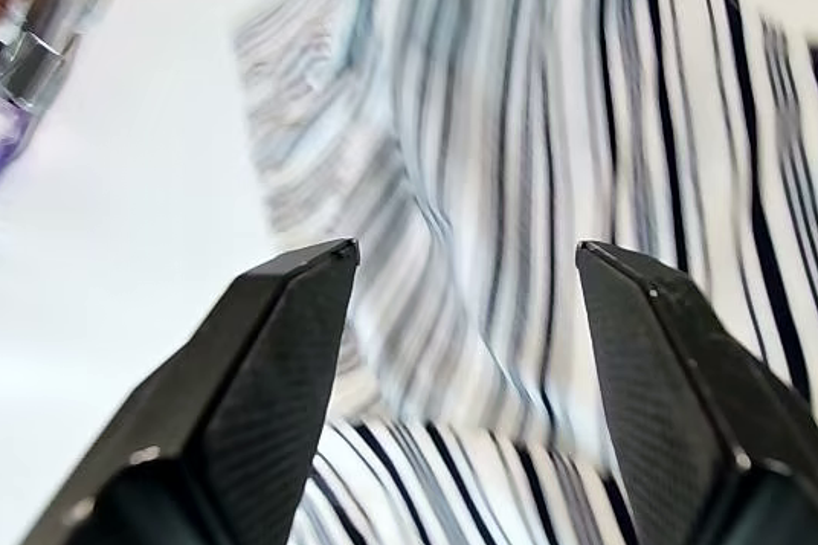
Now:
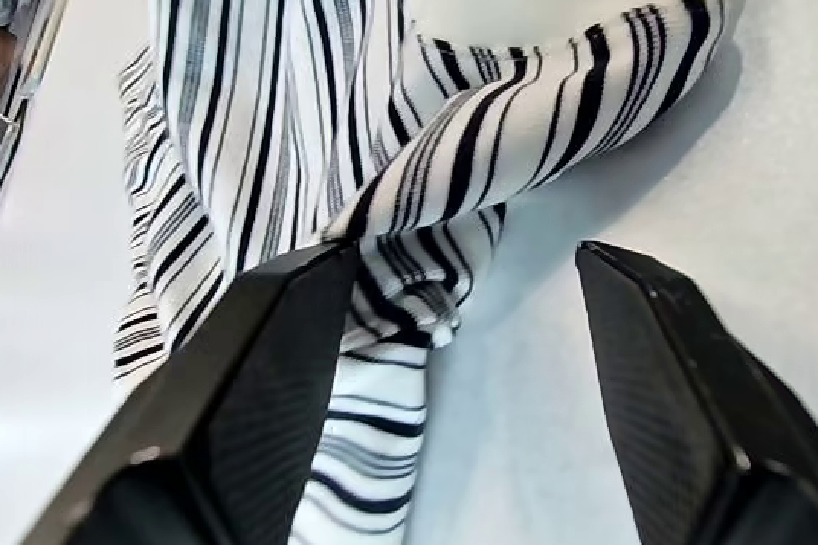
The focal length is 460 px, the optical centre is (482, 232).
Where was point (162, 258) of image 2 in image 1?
hidden
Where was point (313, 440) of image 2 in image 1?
on the gripper
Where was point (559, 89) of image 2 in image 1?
out of view
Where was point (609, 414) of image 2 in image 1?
on the gripper
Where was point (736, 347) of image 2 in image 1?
on the gripper
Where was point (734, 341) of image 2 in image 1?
on the gripper
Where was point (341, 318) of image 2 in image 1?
on the gripper
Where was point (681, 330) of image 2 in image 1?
on the gripper
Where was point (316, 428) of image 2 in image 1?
on the gripper
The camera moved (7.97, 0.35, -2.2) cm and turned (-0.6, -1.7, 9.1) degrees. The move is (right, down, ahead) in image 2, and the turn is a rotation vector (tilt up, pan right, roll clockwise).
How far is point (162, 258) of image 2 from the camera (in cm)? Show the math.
Match in image 1: hidden, so can't triangulate
Estimated depth: about 19.6 cm
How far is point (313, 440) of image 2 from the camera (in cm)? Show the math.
Match in image 1: it moves with the camera, so can't triangulate
Estimated depth: about 7.8 cm
